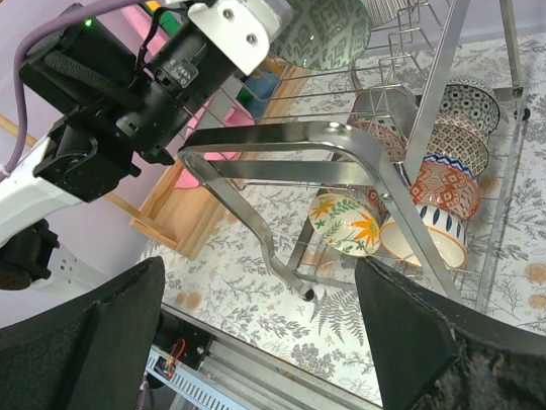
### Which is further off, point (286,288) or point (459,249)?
point (286,288)

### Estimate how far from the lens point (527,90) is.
68.4 centimetres

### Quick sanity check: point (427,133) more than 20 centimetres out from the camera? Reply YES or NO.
YES

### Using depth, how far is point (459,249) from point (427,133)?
24.9 centimetres

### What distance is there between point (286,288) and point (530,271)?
37.6 centimetres

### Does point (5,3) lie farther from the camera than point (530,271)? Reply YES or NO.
YES

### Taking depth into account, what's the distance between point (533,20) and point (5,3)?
100.3 centimetres

